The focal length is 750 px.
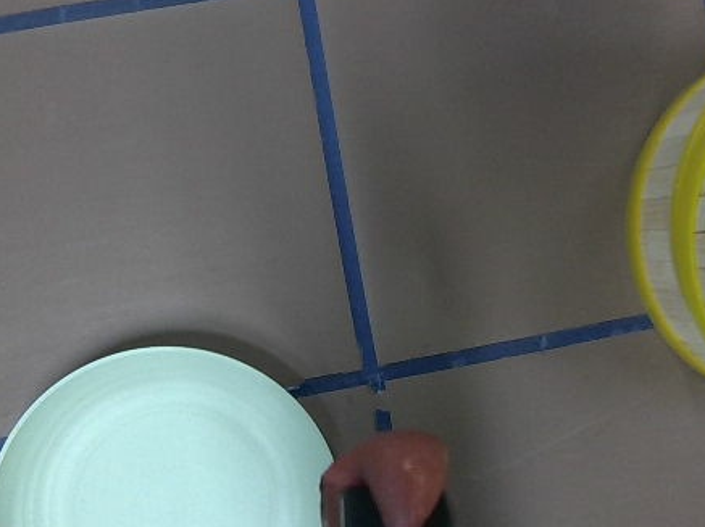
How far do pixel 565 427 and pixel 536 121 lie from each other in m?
0.188

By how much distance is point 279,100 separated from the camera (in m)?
0.443

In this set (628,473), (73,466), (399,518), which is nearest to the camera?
(399,518)

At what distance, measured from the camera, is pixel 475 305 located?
0.456 m

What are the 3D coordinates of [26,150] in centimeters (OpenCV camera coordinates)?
(-18.9, -6.6, 43.1)

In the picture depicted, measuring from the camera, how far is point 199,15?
0.438 meters

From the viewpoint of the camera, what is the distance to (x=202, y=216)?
44.1 centimetres

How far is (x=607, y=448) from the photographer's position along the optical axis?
18.31 inches

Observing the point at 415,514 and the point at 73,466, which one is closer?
the point at 415,514

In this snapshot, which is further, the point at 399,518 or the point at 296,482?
the point at 296,482

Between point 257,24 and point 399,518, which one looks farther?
point 257,24

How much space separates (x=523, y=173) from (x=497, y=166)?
0.054 feet

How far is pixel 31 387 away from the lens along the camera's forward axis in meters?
0.435

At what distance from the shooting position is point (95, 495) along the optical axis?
434 mm

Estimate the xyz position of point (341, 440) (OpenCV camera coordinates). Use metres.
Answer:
(-0.007, 0.107, 0.451)

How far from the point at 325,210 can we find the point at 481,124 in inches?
4.24

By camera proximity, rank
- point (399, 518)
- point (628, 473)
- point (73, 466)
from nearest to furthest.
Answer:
point (399, 518) → point (73, 466) → point (628, 473)

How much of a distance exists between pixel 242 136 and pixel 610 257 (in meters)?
0.235

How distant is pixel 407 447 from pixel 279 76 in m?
0.314

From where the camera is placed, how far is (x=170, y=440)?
1.435 feet

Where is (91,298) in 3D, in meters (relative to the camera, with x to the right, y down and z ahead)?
(-0.154, 0.021, 0.437)

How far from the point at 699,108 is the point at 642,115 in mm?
47

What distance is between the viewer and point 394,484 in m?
0.157
